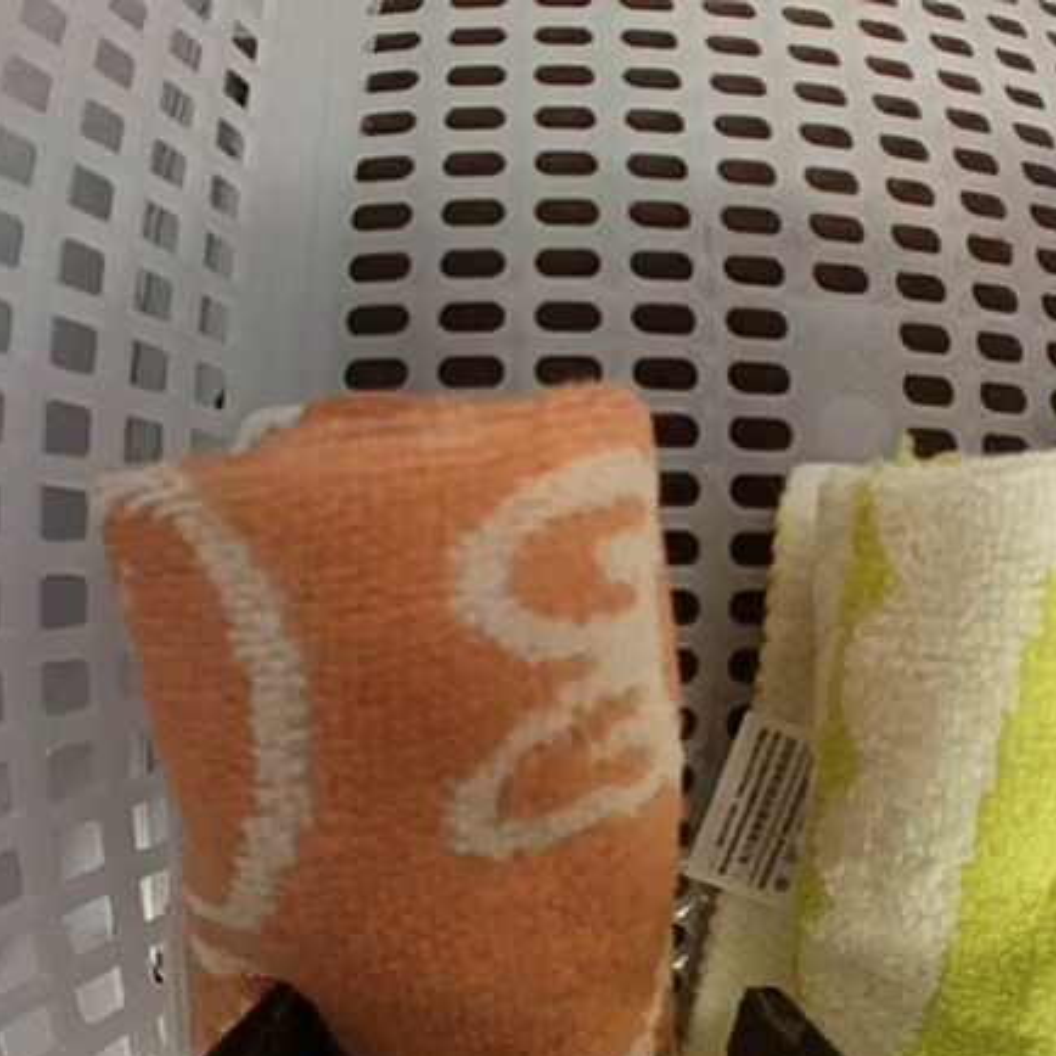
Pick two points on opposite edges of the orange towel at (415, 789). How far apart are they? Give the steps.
Real span ≈ 5.1 cm
Opposite edges: (182, 813), (679, 763)
Span in the image = √((679 - 182)² + (813 - 763)²) = 500 px
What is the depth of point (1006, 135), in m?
0.126
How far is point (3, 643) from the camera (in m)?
0.087
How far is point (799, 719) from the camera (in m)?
0.122
